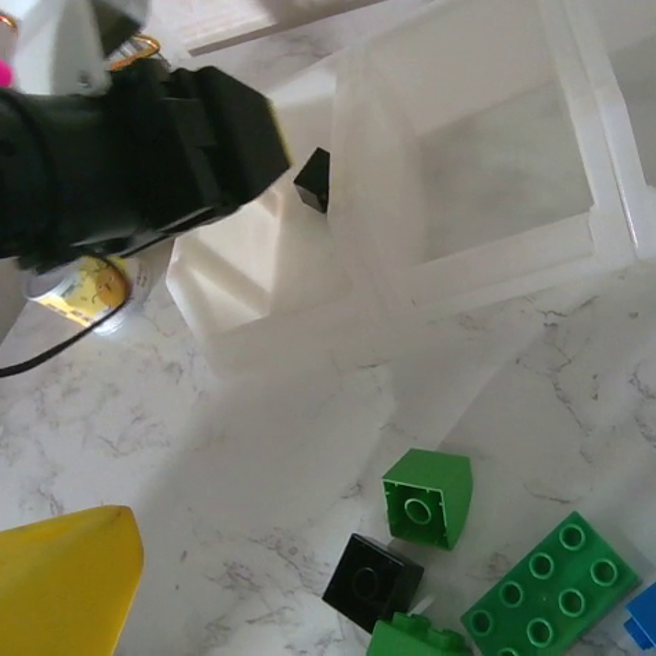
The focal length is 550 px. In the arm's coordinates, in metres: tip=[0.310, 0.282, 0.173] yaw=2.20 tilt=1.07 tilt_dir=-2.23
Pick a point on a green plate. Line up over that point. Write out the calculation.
Green plate: pixel (554, 594)
Going straight down, the gripper lands at: (580, 610)
Offset right in the image ~ -0.009 m
Offset up in the image ~ 0.006 m
Image right, in the arm's axes = (cos(yaw), sin(yaw)) = (cos(2.20), sin(2.20)) = (-0.589, 0.808)
Image up, in the arm's axes = (-sin(yaw), cos(yaw)) = (-0.808, -0.589)
Move = offset right * image right + offset up * image up = -0.009 * (-0.589, 0.808) + 0.006 * (-0.808, -0.589) = (0.000, -0.011) m
New position = tip + move = (0.310, 0.282) + (0.000, -0.011) = (0.310, 0.271) m
Distance to move = sqrt(0.000**2 + (-0.011)**2) = 0.011 m
Lined up to begin with (within 0.02 m)? 0.011 < 0.02, so yes
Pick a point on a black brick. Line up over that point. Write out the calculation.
Black brick: pixel (373, 576)
Going straight down, the gripper lands at: (580, 610)
Offset right in the image ~ -0.086 m
Offset up in the image ~ 0.017 m
Image right, in the arm's axes = (cos(yaw), sin(yaw)) = (cos(2.20), sin(2.20)) = (-0.589, 0.808)
Image up, in the arm's axes = (-sin(yaw), cos(yaw)) = (-0.808, -0.589)
Move = offset right * image right + offset up * image up = -0.086 * (-0.589, 0.808) + 0.017 * (-0.808, -0.589) = (0.037, -0.080) m
New position = tip + move = (0.310, 0.282) + (0.037, -0.080) = (0.347, 0.202) m
Distance to move = sqrt(0.037**2 + (-0.080)**2) = 0.088 m
Lined up to begin with (within 0.02 m)? 0.088 >= 0.02, so no
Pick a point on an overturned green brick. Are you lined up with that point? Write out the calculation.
Overturned green brick: pixel (428, 497)
Going straight down, the gripper lands at: (580, 610)
Offset right in the image ~ -0.057 m
Offset up in the image ~ 0.047 m
Image right, in the arm's axes = (cos(yaw), sin(yaw)) = (cos(2.20), sin(2.20)) = (-0.589, 0.808)
Image up, in the arm's axes = (-sin(yaw), cos(yaw)) = (-0.808, -0.589)
Move = offset right * image right + offset up * image up = -0.057 * (-0.589, 0.808) + 0.047 * (-0.808, -0.589) = (-0.004, -0.074) m
New position = tip + move = (0.310, 0.282) + (-0.004, -0.074) = (0.306, 0.208) m
Distance to move = sqrt((-0.004)**2 + (-0.074)**2) = 0.074 m
Lined up (within 0.02 m)? 0.074 >= 0.02, so no
